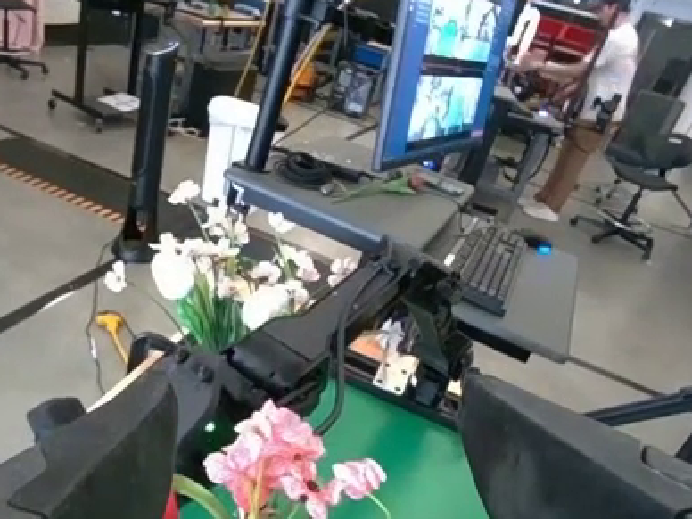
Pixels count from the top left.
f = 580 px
- You're looking through the wrist camera. How would you move to aim straight at the pink flower at <359, 477>? Report lengths in millimeters. Use signs: + is right and down.
= +31, +119
- Is the pink flower at <359, 477> beyond where the jaws end up after a 300 millimeters advance along their pointing direction? Return a boolean.
= false
